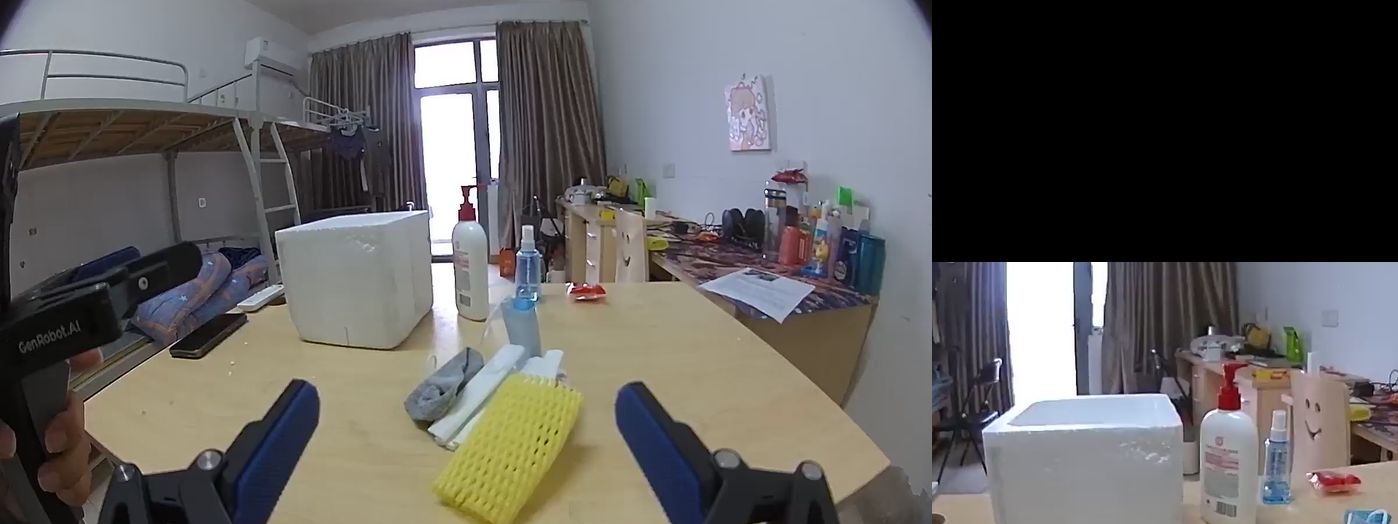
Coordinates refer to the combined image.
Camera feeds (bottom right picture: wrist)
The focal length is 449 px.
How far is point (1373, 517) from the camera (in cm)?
35.0
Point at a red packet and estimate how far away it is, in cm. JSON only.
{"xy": [1336, 482], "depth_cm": 62.8}
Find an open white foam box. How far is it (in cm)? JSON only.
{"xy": [1088, 500], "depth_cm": 37.2}
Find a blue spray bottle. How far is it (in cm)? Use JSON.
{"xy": [1275, 458], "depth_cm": 60.2}
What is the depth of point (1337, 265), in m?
2.124
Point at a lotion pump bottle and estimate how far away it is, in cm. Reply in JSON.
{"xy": [1229, 462], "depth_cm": 50.7}
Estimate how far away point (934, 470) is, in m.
2.786
